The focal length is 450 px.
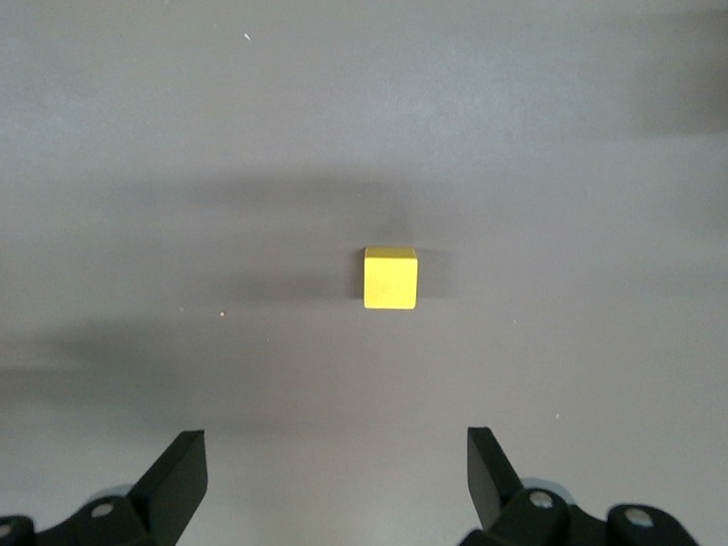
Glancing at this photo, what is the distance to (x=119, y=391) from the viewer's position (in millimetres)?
514

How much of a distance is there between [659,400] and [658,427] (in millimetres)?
35

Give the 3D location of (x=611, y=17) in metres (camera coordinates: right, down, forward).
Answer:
(0.221, -0.227, 0.391)

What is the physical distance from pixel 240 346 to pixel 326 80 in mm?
292

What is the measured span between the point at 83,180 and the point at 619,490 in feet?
2.284

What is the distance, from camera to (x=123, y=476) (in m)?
0.549

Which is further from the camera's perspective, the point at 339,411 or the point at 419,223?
the point at 339,411

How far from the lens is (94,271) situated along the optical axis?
474 mm

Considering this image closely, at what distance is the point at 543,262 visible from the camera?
0.454 metres

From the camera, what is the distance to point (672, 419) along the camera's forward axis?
1.634ft

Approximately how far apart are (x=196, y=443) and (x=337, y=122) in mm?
346

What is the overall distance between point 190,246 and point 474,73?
0.327 m

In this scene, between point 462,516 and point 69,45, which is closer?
point 69,45

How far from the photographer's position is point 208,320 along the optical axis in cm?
48.6

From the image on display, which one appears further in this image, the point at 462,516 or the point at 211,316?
the point at 462,516

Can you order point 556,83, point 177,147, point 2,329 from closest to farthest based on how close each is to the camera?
point 556,83, point 177,147, point 2,329

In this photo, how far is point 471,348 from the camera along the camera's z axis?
19.03 inches

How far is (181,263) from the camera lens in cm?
46.9

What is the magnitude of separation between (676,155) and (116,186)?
55.3cm

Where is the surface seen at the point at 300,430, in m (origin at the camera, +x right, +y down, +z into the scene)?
(-0.074, 0.185, 0.520)

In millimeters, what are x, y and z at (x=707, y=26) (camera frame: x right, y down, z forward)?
(305, -218, 390)

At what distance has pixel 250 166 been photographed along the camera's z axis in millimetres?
439

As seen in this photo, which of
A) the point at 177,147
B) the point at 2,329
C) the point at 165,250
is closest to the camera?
the point at 177,147
